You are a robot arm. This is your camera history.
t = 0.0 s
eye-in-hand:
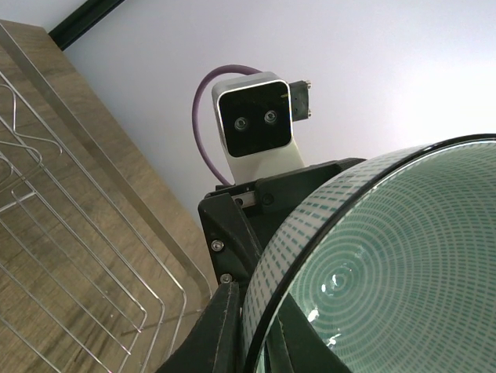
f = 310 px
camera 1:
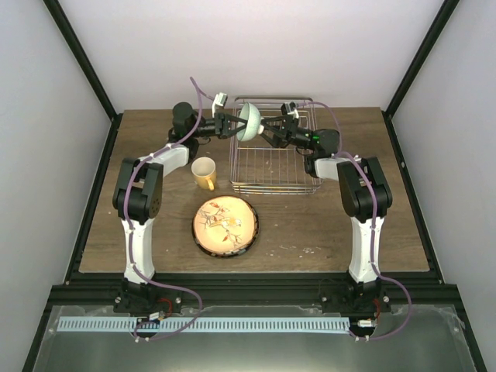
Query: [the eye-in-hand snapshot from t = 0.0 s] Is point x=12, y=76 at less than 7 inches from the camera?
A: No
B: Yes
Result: A: No
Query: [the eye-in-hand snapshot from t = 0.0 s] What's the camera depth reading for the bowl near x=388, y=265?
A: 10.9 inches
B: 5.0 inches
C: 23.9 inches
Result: B: 5.0 inches
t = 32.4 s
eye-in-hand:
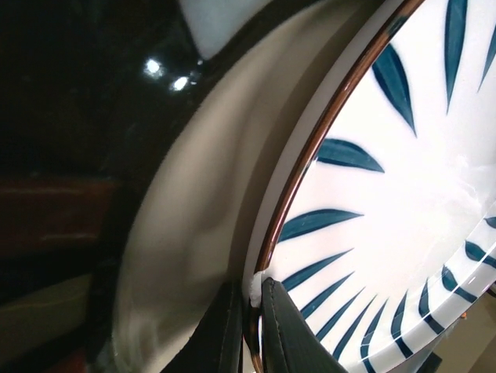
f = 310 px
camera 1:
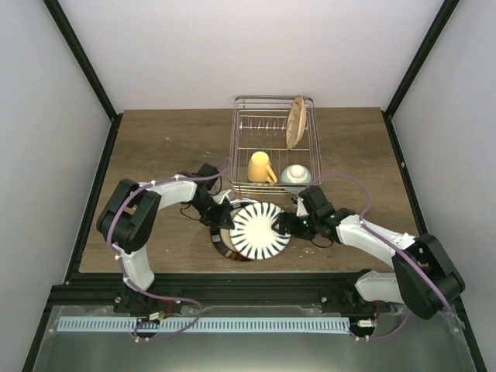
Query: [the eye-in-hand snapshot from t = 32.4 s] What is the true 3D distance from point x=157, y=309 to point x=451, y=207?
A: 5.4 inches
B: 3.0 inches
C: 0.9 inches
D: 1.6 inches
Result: A: 5.4 inches
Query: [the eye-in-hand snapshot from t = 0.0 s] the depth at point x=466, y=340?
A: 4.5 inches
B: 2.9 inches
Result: A: 4.5 inches
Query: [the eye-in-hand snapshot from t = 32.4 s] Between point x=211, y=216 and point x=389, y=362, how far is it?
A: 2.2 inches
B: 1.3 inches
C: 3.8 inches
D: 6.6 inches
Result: D: 6.6 inches
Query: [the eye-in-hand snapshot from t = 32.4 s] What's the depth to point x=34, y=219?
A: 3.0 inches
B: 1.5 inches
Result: B: 1.5 inches
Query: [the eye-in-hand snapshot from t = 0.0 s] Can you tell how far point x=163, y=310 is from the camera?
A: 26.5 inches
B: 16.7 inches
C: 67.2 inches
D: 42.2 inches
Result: B: 16.7 inches
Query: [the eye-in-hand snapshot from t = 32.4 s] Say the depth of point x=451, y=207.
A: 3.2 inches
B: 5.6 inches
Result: B: 5.6 inches
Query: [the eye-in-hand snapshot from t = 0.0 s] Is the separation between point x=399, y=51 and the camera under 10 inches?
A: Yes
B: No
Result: B: No
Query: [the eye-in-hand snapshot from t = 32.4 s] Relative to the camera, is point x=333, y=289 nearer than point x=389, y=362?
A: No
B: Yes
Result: B: Yes
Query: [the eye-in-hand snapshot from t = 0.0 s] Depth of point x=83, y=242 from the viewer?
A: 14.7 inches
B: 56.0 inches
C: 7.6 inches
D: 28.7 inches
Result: A: 14.7 inches
